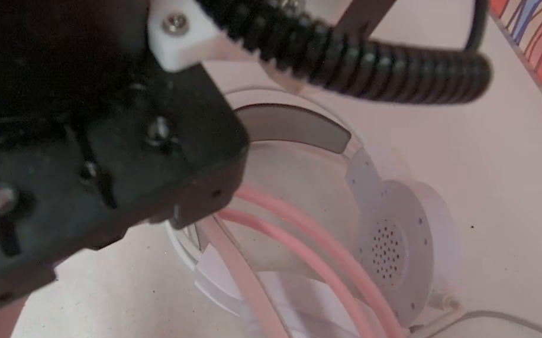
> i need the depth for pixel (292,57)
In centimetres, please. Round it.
7 cm
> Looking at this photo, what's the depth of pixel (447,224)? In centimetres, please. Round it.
27 cm
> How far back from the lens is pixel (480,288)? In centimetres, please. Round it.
38 cm
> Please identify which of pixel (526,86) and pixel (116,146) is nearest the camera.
Pixel (116,146)
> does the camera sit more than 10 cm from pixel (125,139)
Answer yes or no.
No
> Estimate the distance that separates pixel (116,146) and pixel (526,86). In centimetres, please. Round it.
54 cm
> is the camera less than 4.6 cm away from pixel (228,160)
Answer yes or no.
No
